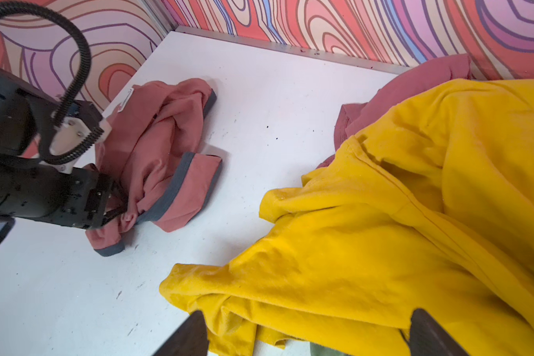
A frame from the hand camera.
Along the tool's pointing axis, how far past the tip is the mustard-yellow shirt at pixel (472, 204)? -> 4 inches.
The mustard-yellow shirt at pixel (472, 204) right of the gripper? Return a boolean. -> True
